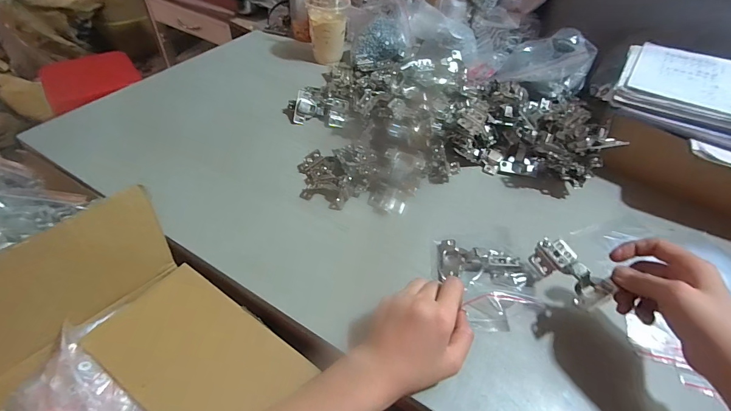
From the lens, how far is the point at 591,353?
387 millimetres

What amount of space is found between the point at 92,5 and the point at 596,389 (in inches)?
89.91

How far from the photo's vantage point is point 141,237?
0.38 m

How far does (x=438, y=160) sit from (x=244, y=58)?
49.0 centimetres

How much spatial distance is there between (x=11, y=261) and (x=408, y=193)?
418mm

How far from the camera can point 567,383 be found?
14.56 inches

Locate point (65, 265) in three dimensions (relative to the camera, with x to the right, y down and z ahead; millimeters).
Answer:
(-275, 55, 329)

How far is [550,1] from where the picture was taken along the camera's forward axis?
737 mm

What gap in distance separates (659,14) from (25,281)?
98.3 centimetres

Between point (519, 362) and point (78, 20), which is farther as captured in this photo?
point (78, 20)

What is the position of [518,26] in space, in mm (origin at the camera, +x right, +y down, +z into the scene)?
(325, -381, 763)

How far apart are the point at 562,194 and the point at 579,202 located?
2.7cm

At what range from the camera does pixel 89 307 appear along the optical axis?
1.201 ft

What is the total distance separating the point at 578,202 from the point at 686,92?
0.731 feet

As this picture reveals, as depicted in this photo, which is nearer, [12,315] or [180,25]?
[12,315]

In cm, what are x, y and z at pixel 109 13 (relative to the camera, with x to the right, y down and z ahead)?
(-126.7, -94.8, 177.1)

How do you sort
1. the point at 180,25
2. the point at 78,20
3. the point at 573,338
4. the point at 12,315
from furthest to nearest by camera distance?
1. the point at 78,20
2. the point at 180,25
3. the point at 573,338
4. the point at 12,315

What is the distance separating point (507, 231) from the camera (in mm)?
498

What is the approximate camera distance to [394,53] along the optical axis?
75.4cm

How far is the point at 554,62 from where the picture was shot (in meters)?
0.67

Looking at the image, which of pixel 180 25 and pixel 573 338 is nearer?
pixel 573 338

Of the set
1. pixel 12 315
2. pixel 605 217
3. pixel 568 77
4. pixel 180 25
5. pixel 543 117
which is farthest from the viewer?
pixel 180 25

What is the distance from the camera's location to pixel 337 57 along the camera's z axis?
792 millimetres
